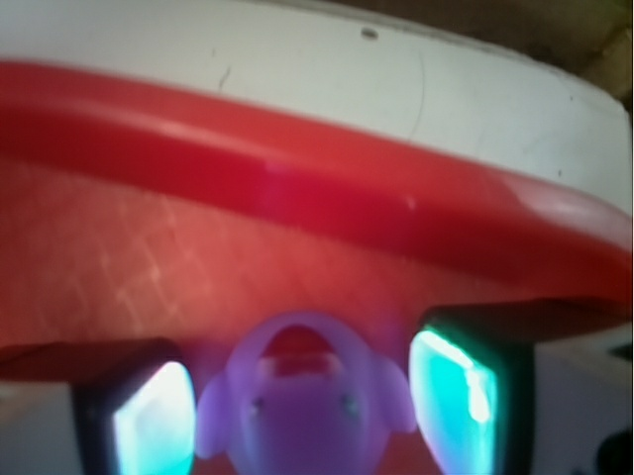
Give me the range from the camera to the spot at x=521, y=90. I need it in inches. The camera is 3.4 inches from the spot at x=521, y=90.
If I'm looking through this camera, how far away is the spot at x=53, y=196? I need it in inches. It's 2.8 inches away.
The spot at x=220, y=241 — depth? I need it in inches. About 2.8 inches.
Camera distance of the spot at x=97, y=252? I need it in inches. Its depth is about 2.8 inches.
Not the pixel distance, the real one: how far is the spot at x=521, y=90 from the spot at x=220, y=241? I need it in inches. It's about 3.6 inches.
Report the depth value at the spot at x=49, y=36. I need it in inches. 3.5 inches or so.
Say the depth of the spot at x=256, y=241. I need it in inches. About 2.8 inches.
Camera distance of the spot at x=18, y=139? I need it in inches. Looks like 2.7 inches.
